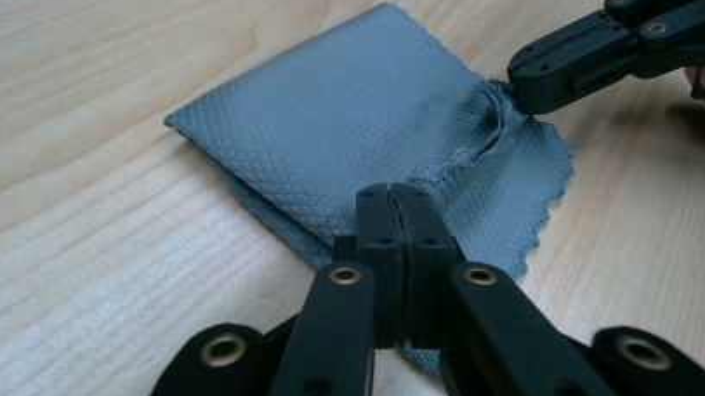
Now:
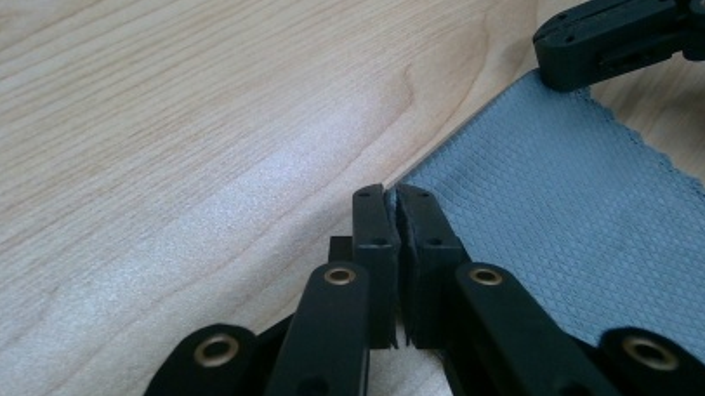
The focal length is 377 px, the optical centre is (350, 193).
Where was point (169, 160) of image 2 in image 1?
[27, 90]
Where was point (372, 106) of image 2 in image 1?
[218, 52]
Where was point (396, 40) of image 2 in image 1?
[246, 7]
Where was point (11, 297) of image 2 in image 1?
out of view
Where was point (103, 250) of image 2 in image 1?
out of view
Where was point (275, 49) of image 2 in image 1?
[136, 13]
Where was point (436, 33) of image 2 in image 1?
[283, 2]
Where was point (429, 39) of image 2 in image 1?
[276, 6]
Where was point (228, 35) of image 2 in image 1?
[93, 4]
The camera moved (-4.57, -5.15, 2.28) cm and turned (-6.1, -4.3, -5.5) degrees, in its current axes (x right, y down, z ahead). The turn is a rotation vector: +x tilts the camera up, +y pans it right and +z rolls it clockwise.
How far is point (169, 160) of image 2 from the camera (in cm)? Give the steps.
Match in image 1: (27, 90)
Lens distortion: small
Without the rotation = (27, 90) rotated by (6.1, 4.3, 5.5) degrees = (75, 24)
Disparity in y = 24 - 160 = -136 px
Pixels from centre = 24 - 193 = -169 px
Depth = (focal length · move down - pixels from centre · move ahead) / disparity = (377 · (-5.15) - (-169) · 2.28) / (-136) = (-1941.55 - (-385.32)) / (-136) = -1556.23 / (-136) = 11.4 cm
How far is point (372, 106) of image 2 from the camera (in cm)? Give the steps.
Match in image 1: (218, 52)
Lens distortion: small
Without the rotation = (218, 52) rotated by (6.1, 4.3, 5.5) degrees = (260, -3)
Disparity in x = 260 - 372 = -112 px
Pixels from centre = 260 - 350 = -90 px
Depth = (focal length · move right - pixels from centre · move ahead) / disparity = (377 · (-4.57) - (-90) · 2.28) / (-112) = (-1722.89 - (-205.2)) / (-112) = -1517.69 / (-112) = 13.6 cm
